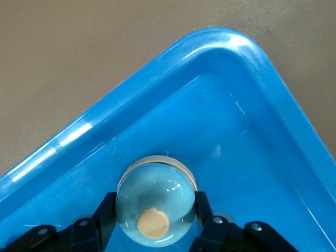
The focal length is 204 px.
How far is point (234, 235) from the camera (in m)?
0.11
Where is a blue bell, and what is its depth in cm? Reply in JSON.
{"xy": [154, 205], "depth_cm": 12.5}
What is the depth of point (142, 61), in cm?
15.5
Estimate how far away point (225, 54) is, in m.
0.12
